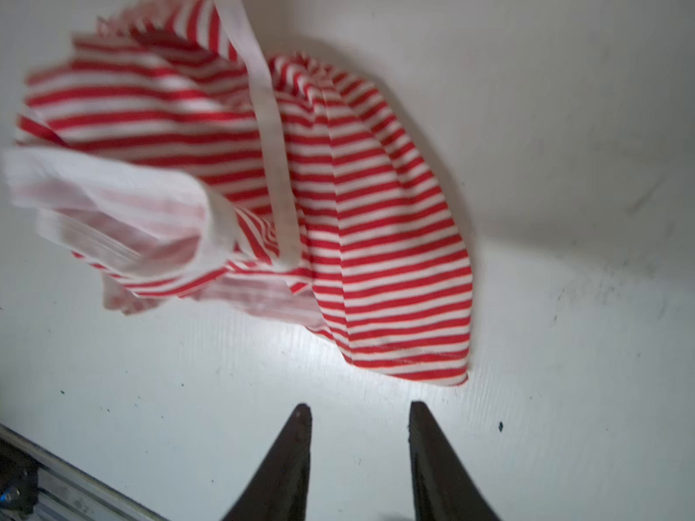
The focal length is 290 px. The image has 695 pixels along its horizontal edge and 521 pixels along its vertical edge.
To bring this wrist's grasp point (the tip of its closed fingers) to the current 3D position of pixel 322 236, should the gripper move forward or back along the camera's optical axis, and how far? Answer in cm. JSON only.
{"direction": "forward", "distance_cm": 7.8}

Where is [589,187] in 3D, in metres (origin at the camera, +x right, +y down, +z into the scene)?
(0.127, -0.036, 0.147)

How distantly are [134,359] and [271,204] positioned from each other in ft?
0.722

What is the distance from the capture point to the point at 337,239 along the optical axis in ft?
0.561

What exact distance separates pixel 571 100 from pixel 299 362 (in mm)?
225

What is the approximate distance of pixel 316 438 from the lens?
0.223m

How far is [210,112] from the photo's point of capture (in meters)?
0.155

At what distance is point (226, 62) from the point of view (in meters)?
0.167

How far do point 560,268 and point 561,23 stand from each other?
0.389ft

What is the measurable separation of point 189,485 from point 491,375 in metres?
0.282

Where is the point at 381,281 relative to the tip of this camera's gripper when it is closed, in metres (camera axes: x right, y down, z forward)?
(0.017, -0.037, 0.073)

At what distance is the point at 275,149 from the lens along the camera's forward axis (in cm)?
16.5

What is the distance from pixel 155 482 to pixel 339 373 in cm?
23.0

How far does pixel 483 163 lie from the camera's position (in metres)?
0.161

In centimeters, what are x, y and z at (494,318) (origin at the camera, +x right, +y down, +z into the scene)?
(8.8, 3.2, 17.1)

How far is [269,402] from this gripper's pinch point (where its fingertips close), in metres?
0.161

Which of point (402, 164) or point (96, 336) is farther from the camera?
point (96, 336)

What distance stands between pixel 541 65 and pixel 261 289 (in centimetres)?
20.5

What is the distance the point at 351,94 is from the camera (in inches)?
6.56

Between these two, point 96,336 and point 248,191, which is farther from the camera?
point 96,336

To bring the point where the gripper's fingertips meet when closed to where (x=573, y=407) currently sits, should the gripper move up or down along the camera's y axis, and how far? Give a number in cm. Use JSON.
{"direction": "down", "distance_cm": 3.1}

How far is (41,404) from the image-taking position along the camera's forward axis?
0.333 metres

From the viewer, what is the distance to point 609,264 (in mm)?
149

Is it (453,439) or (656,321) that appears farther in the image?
(453,439)

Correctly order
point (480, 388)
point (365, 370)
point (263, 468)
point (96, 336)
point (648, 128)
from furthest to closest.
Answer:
point (96, 336), point (365, 370), point (480, 388), point (648, 128), point (263, 468)

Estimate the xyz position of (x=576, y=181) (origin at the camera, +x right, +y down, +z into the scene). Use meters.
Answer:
(0.121, -0.039, 0.148)

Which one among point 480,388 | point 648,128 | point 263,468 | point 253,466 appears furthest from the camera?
point 253,466
